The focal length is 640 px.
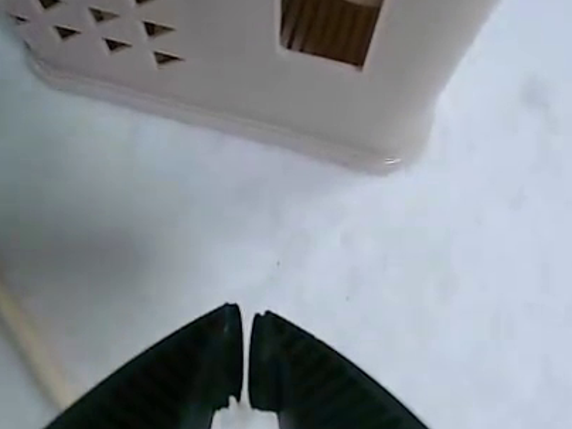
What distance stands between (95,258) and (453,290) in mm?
118

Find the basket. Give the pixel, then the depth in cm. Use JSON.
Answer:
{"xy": [200, 16], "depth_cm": 17.3}

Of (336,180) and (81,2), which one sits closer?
(81,2)

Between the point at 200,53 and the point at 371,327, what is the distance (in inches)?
3.94

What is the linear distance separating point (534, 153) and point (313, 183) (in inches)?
3.07

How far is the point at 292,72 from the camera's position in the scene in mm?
187

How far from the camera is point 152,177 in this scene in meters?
0.219

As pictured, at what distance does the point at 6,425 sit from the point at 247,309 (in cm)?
8.1

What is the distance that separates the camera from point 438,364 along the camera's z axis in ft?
0.660

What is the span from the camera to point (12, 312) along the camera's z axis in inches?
7.96

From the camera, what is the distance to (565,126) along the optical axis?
0.751 feet

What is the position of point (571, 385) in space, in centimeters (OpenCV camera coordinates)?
(9.0, 5.4, 20.0)

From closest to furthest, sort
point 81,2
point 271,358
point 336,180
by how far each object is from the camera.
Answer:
point 271,358 < point 81,2 < point 336,180

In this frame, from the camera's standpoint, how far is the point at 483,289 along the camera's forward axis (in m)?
0.209

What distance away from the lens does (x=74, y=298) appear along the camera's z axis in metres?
0.205

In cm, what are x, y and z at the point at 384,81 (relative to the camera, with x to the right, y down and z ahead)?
(2.7, -3.7, 17.9)

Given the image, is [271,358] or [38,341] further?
[38,341]

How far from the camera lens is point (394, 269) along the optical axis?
0.691ft
